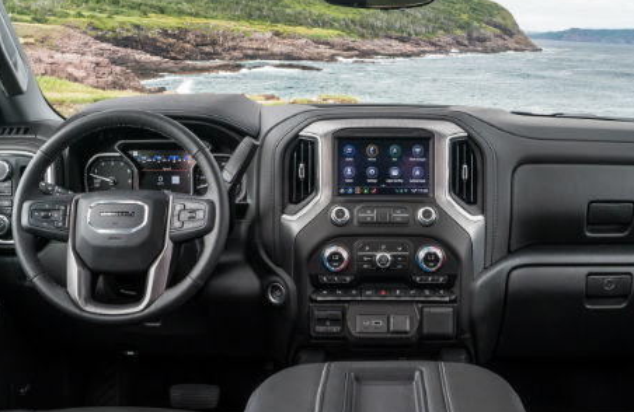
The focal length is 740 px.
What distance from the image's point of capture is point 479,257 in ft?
9.39

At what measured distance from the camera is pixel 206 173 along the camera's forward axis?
244 cm

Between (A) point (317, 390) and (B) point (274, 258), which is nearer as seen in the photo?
(A) point (317, 390)

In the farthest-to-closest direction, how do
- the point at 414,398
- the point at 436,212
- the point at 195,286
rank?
the point at 436,212, the point at 195,286, the point at 414,398

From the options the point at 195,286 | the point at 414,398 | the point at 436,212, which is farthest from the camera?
the point at 436,212

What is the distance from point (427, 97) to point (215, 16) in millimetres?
950

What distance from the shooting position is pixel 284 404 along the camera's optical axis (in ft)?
5.84

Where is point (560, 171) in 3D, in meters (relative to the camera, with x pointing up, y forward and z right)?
(0.14, 2.91, 0.97)

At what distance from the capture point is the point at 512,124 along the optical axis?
116 inches

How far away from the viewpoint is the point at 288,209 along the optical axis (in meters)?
2.93

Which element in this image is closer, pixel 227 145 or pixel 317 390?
pixel 317 390

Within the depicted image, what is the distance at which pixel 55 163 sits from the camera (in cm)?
290

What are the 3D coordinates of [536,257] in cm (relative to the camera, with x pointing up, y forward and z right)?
(-20, 292, 88)

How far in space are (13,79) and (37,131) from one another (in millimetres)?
283

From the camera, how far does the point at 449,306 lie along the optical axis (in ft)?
9.53

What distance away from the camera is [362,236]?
9.52 feet

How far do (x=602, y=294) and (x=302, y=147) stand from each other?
4.42ft

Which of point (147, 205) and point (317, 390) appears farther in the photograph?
point (147, 205)

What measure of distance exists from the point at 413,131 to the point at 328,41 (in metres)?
0.61

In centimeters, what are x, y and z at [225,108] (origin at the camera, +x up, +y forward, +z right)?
(37, 294, -35)

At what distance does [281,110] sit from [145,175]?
0.60 meters

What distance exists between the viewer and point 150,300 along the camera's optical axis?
237 cm

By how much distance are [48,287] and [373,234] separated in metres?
1.19
